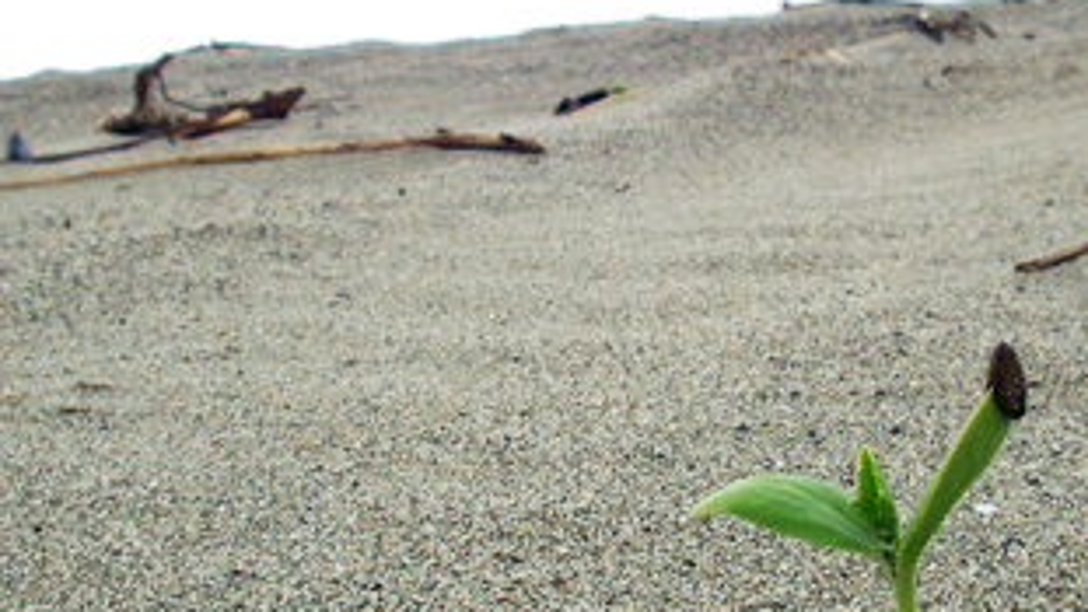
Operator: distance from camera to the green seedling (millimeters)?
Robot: 412
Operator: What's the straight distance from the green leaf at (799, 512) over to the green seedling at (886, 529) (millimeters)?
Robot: 22
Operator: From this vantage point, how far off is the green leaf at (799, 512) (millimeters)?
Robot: 404
